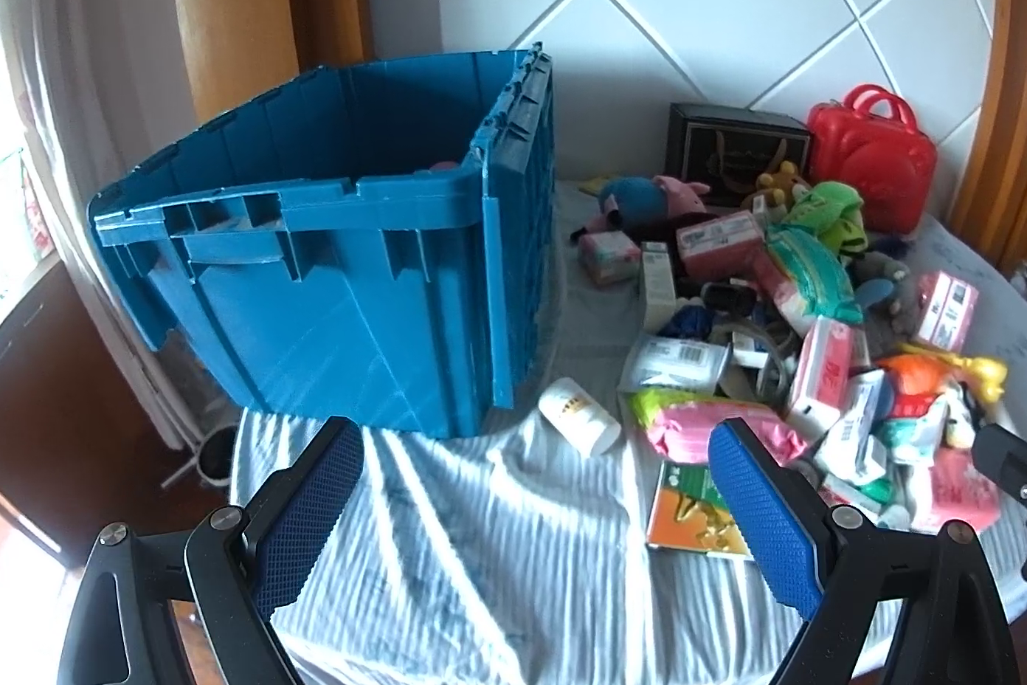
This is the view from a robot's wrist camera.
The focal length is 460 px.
**Question:** Looking through the camera, how would the open blue crate at (340, 305) have to move, left/right, up/down and forward/back, to end up at the white bottle at (580, 416)?
1. right by 19.1 cm, up by 10.7 cm, forward by 9.3 cm
2. left by 19.1 cm, down by 10.7 cm, forward by 9.3 cm
3. left by 19.1 cm, up by 10.7 cm, forward by 9.3 cm
4. right by 19.1 cm, down by 10.7 cm, forward by 9.3 cm
**Answer:** 4.

**Question:** left or right: which way should the pink wipes pack move to be centred horizontally in the shot?
1. right
2. left
**Answer:** 2.

**Question:** To reach the pink wipes pack in this image, which way should the open blue crate at (340, 305) go vertically?
1. up
2. down
**Answer:** 2.

**Question:** Quick check: is the white bottle less than 10 cm wide?
1. No
2. Yes
**Answer:** 2.

